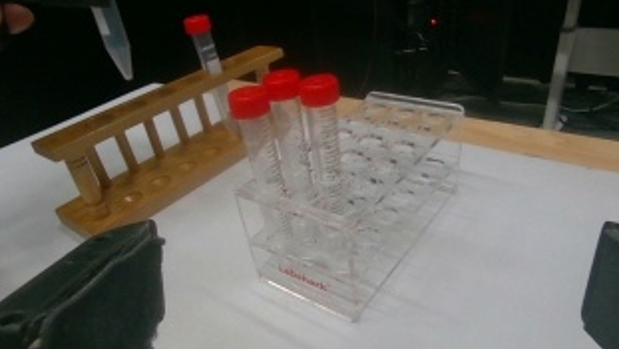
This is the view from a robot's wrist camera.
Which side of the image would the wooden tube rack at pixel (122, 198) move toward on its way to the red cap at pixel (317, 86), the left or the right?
right
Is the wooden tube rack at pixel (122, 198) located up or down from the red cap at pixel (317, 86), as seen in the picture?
down
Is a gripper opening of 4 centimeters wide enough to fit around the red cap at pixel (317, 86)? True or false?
true
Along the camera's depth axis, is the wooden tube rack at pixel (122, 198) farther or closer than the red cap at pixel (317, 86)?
farther
